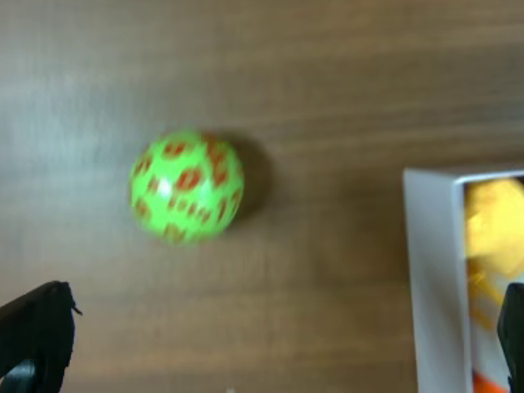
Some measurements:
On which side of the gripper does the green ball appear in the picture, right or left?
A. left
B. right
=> A
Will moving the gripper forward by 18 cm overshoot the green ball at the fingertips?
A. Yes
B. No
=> A
